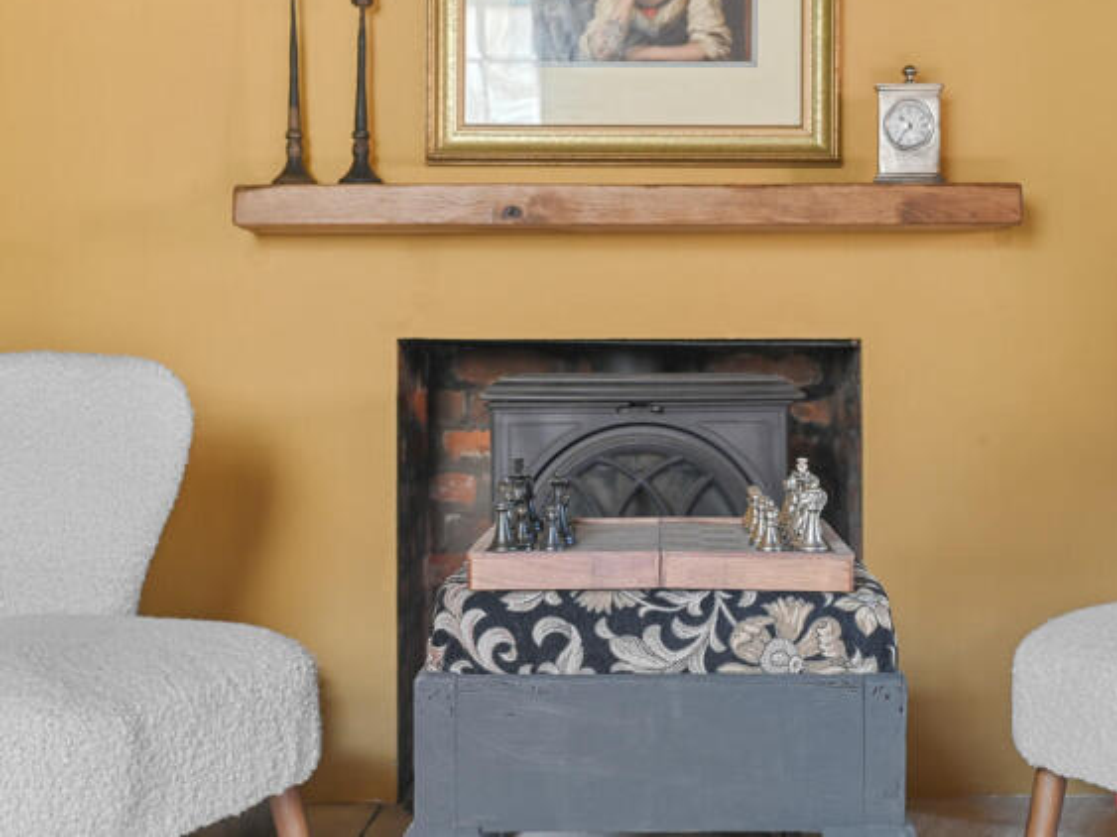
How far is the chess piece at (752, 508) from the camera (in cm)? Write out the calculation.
Endpoints: (754, 484), (749, 533)
Physical size: about 7.5 cm
Size in the image = sqrt((754 - 749)^2 + (533 - 484)^2) = 49 px
Focal length: about 1800 px
Depth = focal length * physical size / size in the image = 1800 * 7.5 / 49 = 275.5 cm
